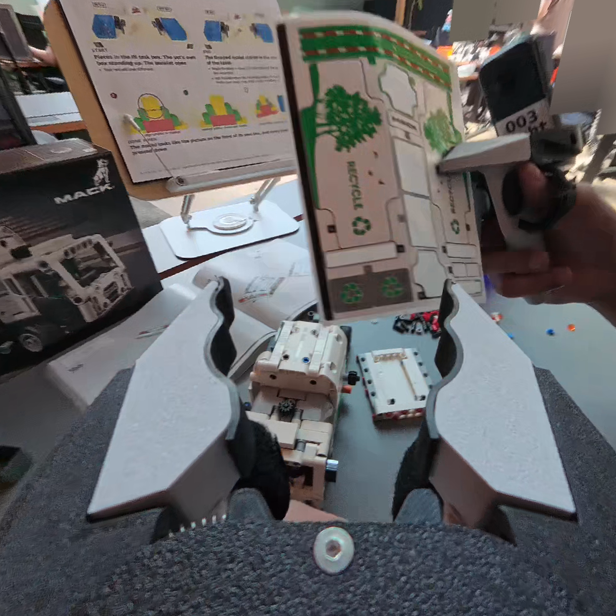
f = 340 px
Which is farther away in this picture, the grey table located at (x=580, y=358) or the white brick truck located at (x=302, y=375)? Answer in JSON.
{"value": "grey table"}
Measure the spot at (x=385, y=272) to the spot at (x=455, y=519), straight line. I need it in inches. Answer in JSON.
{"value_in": 4.2}
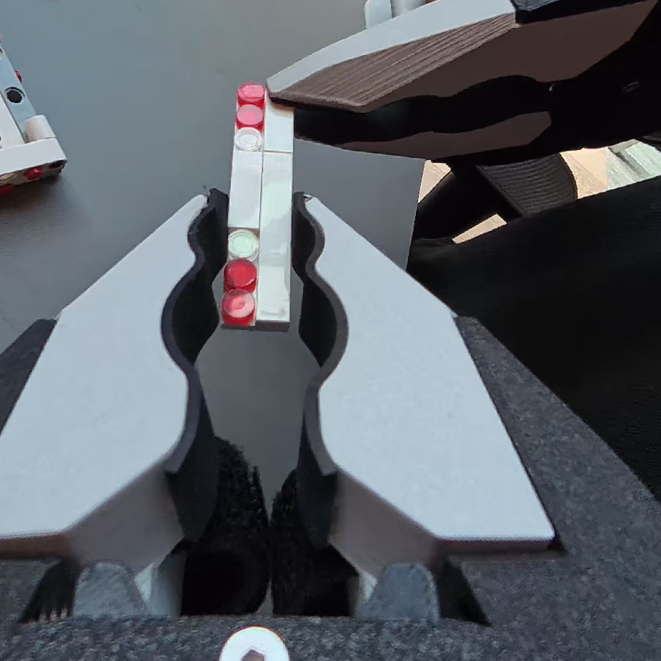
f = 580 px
Which is farther away in this picture, the spot at (x=23, y=508) or the white strip located at (x=264, y=211)? Answer in JSON.
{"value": "white strip located at (x=264, y=211)"}
Measure the white strip located at (x=264, y=211) to the spot at (x=484, y=346), straight line. I need it in inches. Answer in JSON.
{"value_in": 2.7}
